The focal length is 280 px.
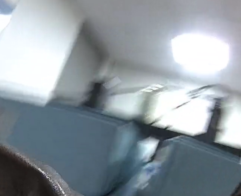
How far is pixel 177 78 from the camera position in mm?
4524

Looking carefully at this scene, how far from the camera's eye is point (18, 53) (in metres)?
2.90

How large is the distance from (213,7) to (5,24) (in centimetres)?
208.8

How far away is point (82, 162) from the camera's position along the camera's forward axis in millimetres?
393

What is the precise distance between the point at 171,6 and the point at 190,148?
9.097 ft

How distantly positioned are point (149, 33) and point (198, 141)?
3395 mm

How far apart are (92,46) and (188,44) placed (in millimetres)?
1438

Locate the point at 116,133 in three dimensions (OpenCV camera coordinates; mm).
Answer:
(-5, 50, 399)

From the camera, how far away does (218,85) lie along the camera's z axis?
4.26 m

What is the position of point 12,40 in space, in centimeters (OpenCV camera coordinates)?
(-112.1, -65.2, 279.3)

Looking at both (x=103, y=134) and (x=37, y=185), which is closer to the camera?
(x=37, y=185)

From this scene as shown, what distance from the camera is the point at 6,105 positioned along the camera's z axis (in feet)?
1.55

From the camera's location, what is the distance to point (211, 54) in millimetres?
3466

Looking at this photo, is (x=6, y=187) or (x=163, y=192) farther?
(x=163, y=192)

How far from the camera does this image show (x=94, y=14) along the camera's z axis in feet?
11.97

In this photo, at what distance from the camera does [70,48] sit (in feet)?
12.19
